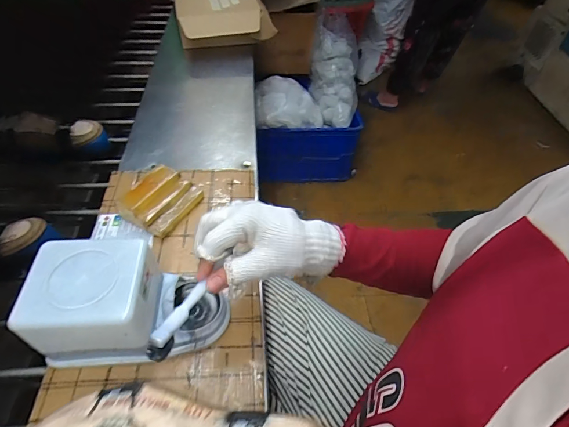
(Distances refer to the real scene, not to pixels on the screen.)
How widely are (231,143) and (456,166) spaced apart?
1.71m

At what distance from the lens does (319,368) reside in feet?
1.59

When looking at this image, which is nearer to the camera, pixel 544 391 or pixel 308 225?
pixel 544 391

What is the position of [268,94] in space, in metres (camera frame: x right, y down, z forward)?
(-0.067, -0.495, 1.467)

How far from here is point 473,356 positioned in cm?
20.5

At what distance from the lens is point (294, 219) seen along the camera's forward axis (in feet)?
1.14

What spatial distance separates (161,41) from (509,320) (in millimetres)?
1113

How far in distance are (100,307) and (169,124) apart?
0.45 m

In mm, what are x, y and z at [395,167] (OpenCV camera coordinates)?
(599, -251, 1931)

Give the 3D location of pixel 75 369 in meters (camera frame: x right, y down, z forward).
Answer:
(-0.228, 0.170, 0.381)

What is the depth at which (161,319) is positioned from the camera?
388 millimetres

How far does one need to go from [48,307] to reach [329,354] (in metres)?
0.35

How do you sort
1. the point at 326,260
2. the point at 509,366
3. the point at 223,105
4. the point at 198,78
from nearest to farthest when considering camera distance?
the point at 509,366, the point at 326,260, the point at 223,105, the point at 198,78

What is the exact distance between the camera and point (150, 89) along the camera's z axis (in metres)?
0.79

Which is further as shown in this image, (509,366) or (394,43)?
(394,43)

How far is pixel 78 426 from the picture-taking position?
0.24m

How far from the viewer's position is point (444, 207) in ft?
5.82

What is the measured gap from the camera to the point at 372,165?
1.92 meters

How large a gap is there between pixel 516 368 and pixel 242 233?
0.22 metres

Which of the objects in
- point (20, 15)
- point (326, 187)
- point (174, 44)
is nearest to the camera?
point (174, 44)

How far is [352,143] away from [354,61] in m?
0.40

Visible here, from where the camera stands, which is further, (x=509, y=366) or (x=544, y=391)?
(x=509, y=366)

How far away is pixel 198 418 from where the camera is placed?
9.85 inches
